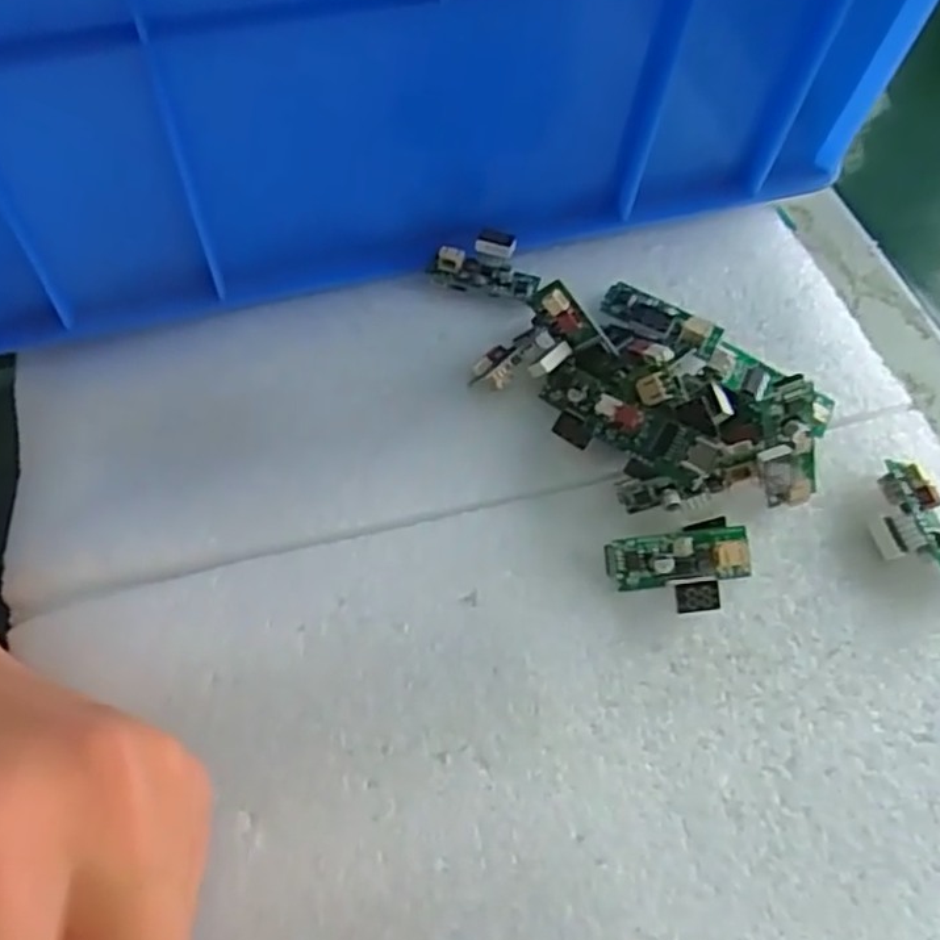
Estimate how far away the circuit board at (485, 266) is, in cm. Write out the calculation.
Endpoints: (432, 260), (541, 280)
Physical size ≈ 3.7 cm
Size in pixels = √((541 - 432)² + (280 - 260)²) = 111 px
Focal length ≈ 820 px
Distance from the camera = focal length · physical size / size in pixels = 820 · 3.7 / 111 = 27.3 cm
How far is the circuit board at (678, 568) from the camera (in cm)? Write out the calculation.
Endpoints: (607, 575), (749, 544)
Physical size ≈ 3.9 cm
Size in pixels = √((749 - 607)² + (575 - 544)²) = 145 px
Distance from the camera = focal length · physical size / size in pixels = 820 · 3.9 / 145 = 22.1 cm
